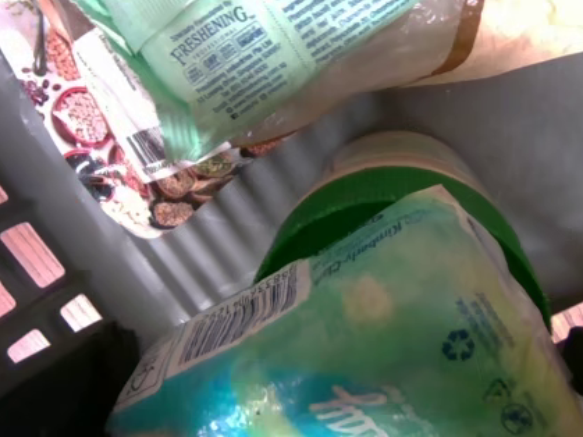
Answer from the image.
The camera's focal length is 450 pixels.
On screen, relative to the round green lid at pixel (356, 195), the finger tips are lower.
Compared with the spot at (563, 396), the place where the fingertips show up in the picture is higher.
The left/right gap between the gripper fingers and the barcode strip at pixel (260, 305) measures 1.4 cm left.
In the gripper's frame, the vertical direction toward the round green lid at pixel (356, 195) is up.
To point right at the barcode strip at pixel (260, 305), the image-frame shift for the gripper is up.
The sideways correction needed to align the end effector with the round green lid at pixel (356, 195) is 0.4 cm right.
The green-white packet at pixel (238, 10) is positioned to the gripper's left.
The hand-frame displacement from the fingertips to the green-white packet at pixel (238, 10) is 2.4 cm left, 6.3 cm up and 4.3 cm forward.
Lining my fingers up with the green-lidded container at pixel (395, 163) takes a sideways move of 1.4 cm right.
